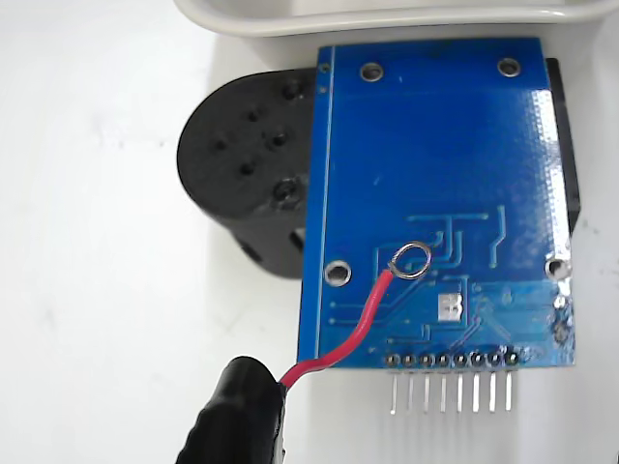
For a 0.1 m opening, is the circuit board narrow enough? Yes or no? yes
